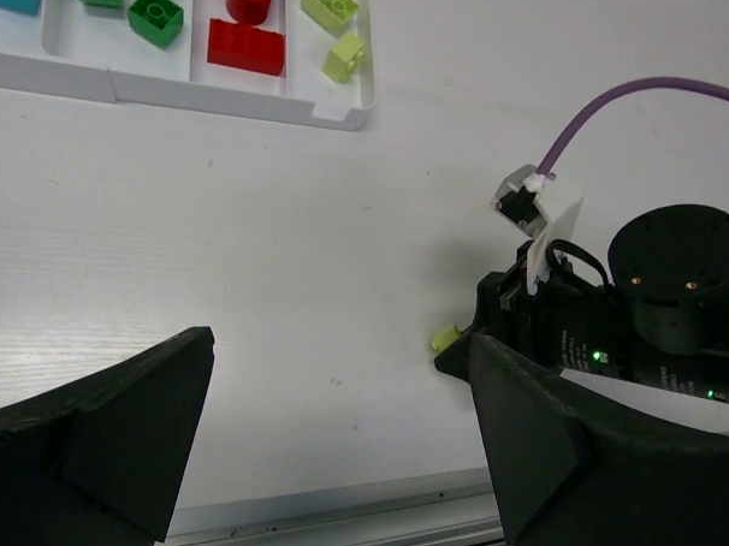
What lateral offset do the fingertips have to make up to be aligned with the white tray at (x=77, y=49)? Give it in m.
left by 0.222 metres

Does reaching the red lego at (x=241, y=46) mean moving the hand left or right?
left

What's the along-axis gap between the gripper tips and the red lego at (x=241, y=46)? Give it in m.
0.334 metres

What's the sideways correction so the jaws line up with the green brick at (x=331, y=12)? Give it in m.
left by 0.022 metres

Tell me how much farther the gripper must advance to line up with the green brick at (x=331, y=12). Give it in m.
0.400 metres

